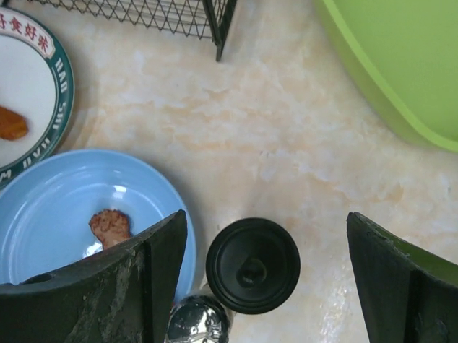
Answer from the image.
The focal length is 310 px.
Gust hitting the blue plate at pixel [35, 237] on its outward-facing side: would it move left or right in the photo? Right
Using clock directions with 12 straight ahead, is the green-rimmed plate at pixel [22, 63] nearer 3 o'clock or 9 o'clock for someone in front of the camera facing it? 3 o'clock
